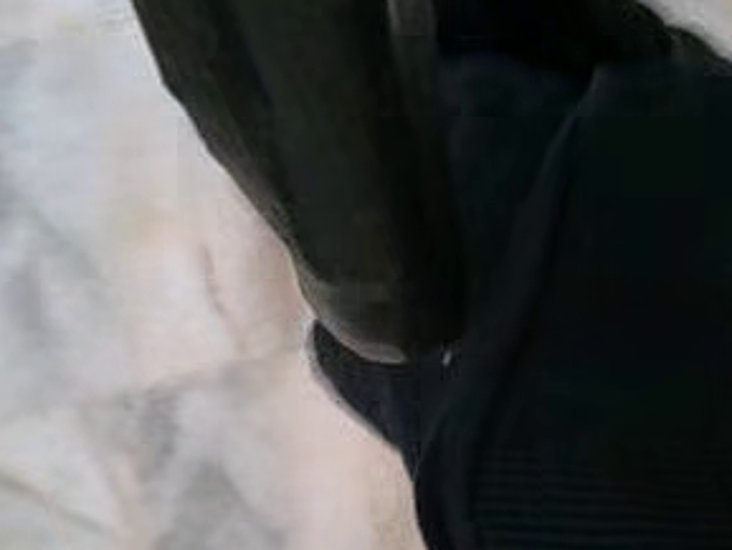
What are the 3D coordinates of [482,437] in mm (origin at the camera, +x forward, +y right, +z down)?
(130, 15, 21)

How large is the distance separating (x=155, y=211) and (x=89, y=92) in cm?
9.4

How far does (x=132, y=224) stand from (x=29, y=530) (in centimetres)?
29.8

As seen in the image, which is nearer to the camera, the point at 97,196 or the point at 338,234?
the point at 338,234

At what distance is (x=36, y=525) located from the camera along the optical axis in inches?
35.80

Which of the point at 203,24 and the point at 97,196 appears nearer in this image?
the point at 203,24

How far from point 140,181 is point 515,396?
714mm

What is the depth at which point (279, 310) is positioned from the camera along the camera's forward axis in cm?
84.2

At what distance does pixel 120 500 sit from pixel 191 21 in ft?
2.892

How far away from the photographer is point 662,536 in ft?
0.351

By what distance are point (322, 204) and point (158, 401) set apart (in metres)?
0.819

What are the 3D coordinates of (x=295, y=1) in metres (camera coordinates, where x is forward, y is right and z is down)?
(0.064, -0.004, -0.016)

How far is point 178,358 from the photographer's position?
0.857m

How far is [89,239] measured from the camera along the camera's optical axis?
32.66 inches

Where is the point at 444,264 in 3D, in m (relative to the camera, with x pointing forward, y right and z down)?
(0.084, 0.007, -0.001)

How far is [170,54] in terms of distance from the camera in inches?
2.67

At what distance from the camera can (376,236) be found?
0.255ft

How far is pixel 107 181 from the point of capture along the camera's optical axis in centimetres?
81.5

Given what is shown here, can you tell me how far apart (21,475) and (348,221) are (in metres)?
0.885

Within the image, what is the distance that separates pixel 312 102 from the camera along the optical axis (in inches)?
2.67
